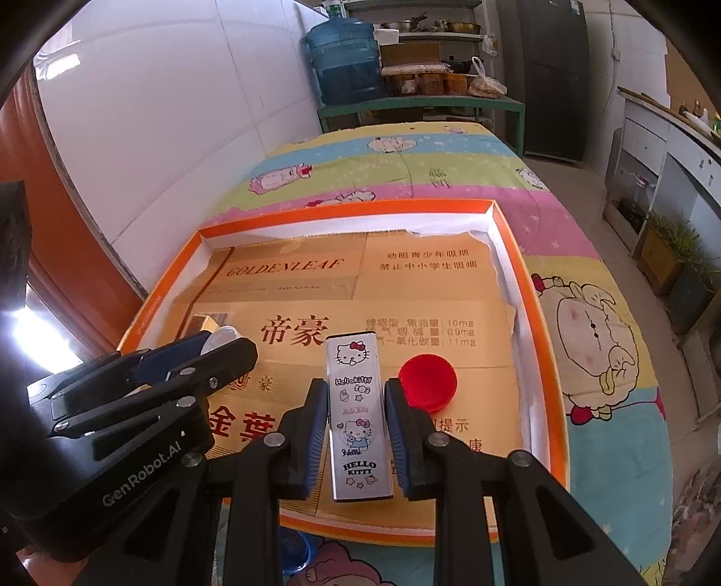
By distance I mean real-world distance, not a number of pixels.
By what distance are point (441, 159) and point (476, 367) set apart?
0.328 meters

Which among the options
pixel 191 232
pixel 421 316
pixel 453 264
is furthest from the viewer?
pixel 191 232

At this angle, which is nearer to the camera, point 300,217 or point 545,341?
point 545,341

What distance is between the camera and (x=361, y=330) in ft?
0.564

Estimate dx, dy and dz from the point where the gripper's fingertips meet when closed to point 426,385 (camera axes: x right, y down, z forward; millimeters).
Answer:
(34, -1, 6)

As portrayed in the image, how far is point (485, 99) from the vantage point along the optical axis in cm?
70.7

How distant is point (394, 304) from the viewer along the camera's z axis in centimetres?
18.0

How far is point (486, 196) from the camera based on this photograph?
262 millimetres

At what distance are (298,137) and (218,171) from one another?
43.1cm

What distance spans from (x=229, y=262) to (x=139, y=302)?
15.8 cm

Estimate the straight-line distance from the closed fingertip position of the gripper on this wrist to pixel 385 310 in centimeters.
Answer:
6.5

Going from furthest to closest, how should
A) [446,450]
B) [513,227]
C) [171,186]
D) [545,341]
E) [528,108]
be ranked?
[528,108] > [171,186] > [513,227] > [545,341] > [446,450]

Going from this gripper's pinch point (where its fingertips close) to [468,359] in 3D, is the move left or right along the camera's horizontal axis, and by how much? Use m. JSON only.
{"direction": "right", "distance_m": 0.062}

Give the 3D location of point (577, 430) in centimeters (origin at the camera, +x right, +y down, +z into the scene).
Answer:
(12.3, 6.5, 10.9)

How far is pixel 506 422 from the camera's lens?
123 mm

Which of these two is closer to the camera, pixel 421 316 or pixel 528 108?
pixel 421 316

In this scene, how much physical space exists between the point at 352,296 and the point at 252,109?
58.7cm

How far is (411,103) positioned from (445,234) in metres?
0.921

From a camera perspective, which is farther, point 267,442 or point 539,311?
point 539,311

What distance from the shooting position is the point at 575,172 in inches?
52.59

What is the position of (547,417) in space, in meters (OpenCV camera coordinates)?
(0.090, 0.049, 0.102)

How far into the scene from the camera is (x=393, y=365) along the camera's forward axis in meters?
0.154

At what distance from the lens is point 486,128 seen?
1559 millimetres

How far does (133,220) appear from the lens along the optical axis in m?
0.254

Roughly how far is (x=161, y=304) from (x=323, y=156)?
1.204 feet

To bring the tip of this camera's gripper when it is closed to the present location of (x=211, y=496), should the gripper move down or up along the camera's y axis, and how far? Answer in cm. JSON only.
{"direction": "down", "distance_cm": 1.7}

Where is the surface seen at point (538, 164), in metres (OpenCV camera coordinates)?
(1.279, -1.070, 1.433)
